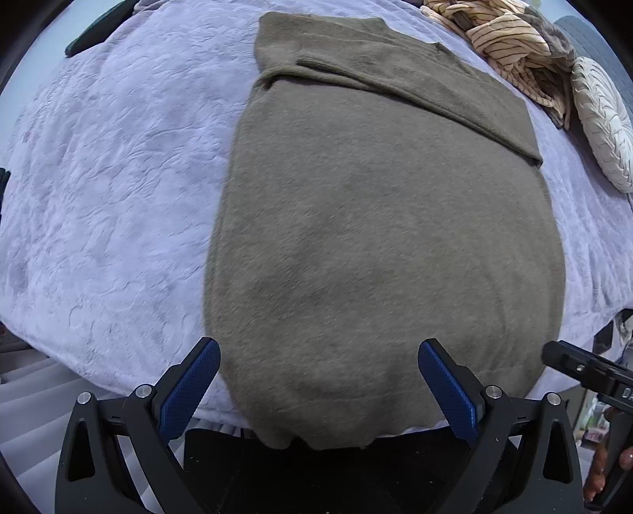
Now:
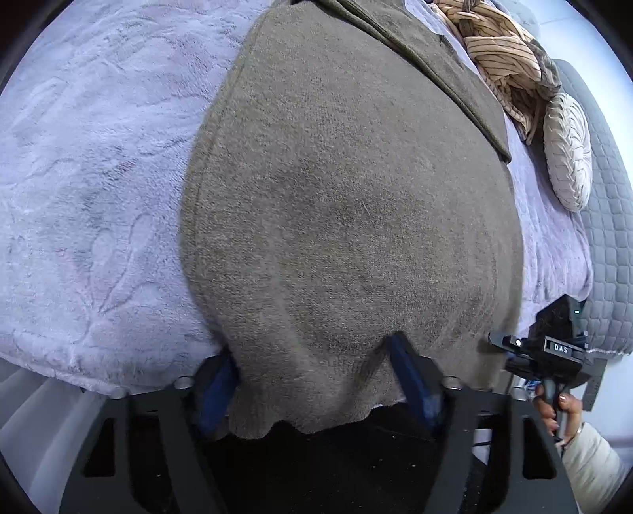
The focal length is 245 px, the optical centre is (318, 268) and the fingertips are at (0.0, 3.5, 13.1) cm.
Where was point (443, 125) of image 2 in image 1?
[439, 162]
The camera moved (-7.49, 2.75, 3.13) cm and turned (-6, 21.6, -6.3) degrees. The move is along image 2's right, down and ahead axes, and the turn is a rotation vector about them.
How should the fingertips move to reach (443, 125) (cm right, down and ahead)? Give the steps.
Same point in image 1: (439, 162)
Lens distortion: too large to triangulate
Depth by eye ≈ 19.0 cm
Right of the camera ≈ 12.5 cm
Down from the camera ≈ -14.4 cm
From the fingertips = (right, down, depth) − fingertips = (12.5, -14.4, 19.0) − (0.0, 3.5, 13.1) = (12.5, -17.9, 5.9) cm
Would the fingertips close on that exact spot? no
